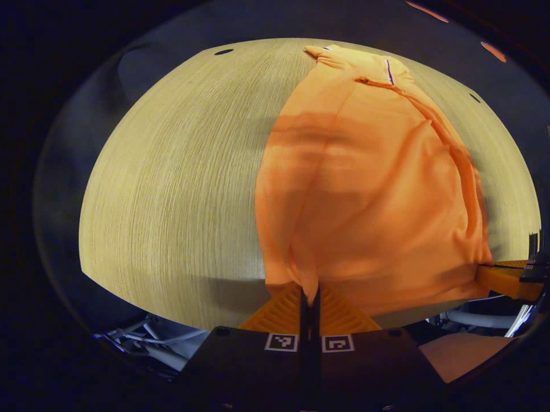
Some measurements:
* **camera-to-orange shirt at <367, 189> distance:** 15 cm
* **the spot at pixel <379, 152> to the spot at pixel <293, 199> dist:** 11 cm
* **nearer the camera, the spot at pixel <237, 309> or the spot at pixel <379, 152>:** the spot at pixel <237, 309>
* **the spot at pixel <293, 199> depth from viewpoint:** 16 cm
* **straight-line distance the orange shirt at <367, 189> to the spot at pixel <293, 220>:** 8 cm
